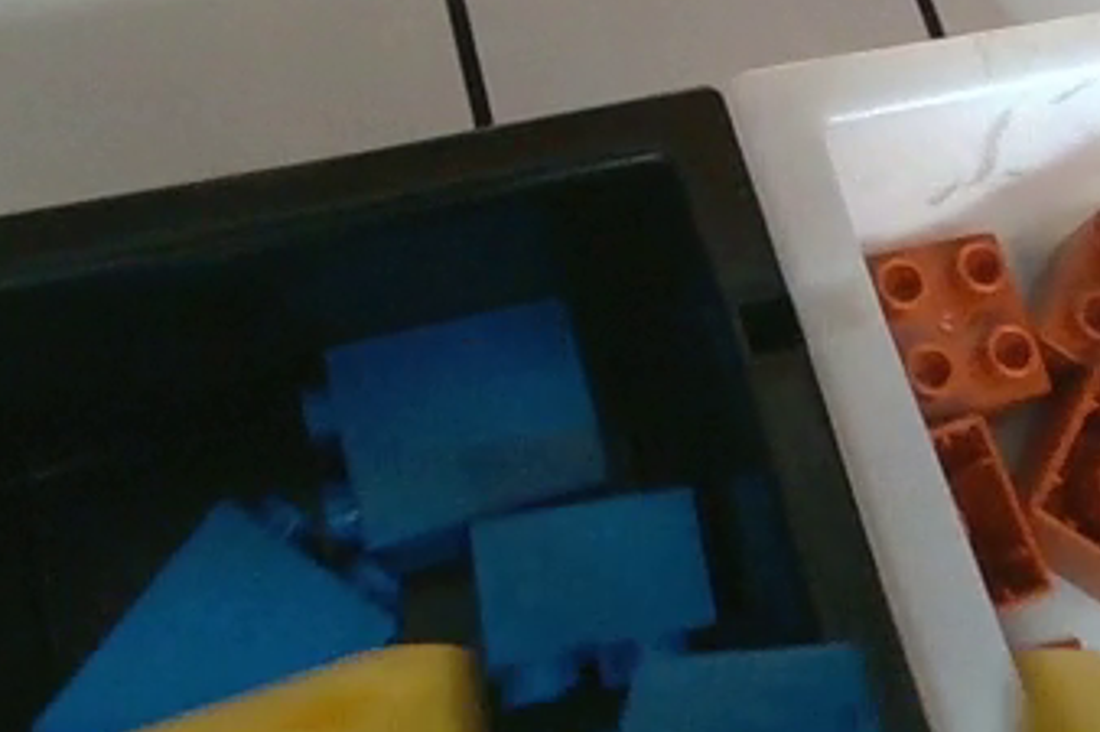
The blue lego at (597, 577) wider than 2 cm? (yes/no)

Yes

Which way in the image, up or down, should the robot move the blue brick at (467, 421) to put it at the blue lego at (597, 577)?

Down

